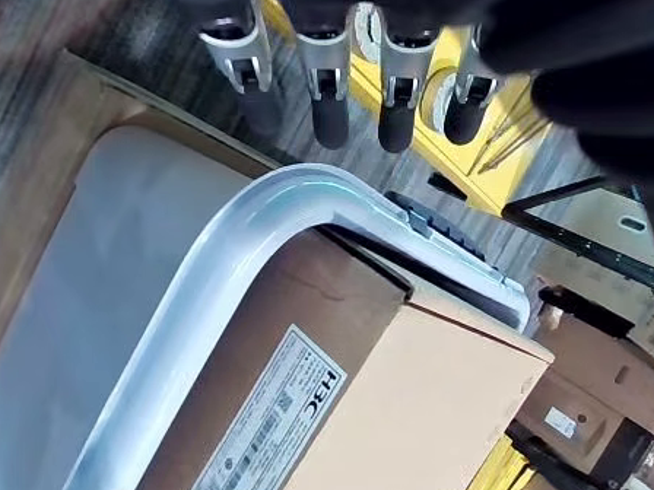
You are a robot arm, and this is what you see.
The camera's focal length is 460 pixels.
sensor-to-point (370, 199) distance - 11.5 inches.
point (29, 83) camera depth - 22.0 inches.
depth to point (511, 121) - 29.8 inches.
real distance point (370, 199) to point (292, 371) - 4.6 inches.
